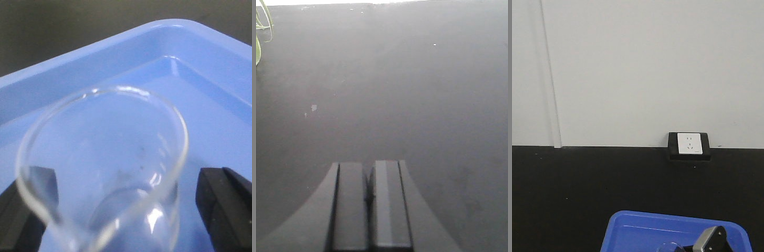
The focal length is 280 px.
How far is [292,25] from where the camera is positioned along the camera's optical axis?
0.629m

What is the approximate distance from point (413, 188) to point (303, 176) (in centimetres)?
21.6

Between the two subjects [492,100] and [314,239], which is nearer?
[314,239]

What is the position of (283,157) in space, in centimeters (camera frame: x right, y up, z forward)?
(-11.1, -3.6, 31.4)

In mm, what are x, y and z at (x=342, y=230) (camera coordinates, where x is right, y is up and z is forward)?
(-11, -30, 84)

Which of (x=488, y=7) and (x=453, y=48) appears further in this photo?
(x=488, y=7)

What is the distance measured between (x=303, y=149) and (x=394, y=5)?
1.783 feet

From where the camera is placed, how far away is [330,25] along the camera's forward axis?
24.49 inches

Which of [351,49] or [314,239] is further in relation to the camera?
[351,49]

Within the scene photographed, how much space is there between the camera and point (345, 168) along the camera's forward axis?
11.2cm

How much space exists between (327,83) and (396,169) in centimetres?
34.5

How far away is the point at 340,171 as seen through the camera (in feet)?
0.358

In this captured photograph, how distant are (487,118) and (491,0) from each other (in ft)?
1.641

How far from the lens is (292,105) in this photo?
39.1 centimetres

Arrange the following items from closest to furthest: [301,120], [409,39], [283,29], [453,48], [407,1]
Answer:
[301,120] → [453,48] → [409,39] → [283,29] → [407,1]

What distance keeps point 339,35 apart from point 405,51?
0.160 meters

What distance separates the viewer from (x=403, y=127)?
349 millimetres

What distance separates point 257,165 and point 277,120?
0.078 m

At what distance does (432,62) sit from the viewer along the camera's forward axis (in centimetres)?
47.6

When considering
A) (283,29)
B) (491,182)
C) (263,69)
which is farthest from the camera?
(283,29)

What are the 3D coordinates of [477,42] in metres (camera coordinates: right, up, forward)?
(0.179, 0.157, 0.532)

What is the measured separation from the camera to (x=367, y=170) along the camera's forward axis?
30.0 centimetres

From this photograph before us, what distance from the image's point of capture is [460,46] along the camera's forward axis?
0.519 m
